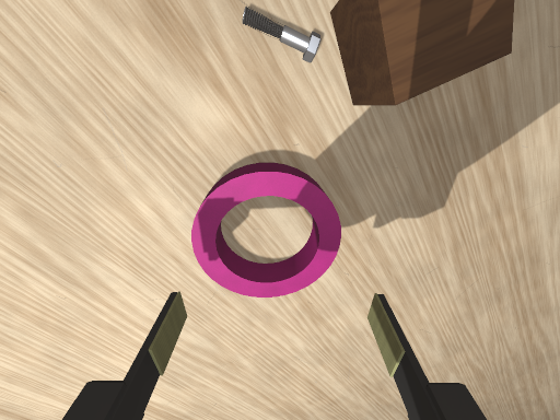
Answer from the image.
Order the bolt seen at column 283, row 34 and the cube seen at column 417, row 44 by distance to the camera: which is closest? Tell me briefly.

Pretty sure it's the cube.

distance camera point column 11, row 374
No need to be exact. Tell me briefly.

24 cm, roughly.

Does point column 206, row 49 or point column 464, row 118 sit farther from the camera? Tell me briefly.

That's point column 464, row 118.

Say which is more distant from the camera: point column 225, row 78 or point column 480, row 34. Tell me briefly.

Point column 225, row 78, I'd say.

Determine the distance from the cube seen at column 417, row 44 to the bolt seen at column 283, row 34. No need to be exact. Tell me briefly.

Just about 7 cm.

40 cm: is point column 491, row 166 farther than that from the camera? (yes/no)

No

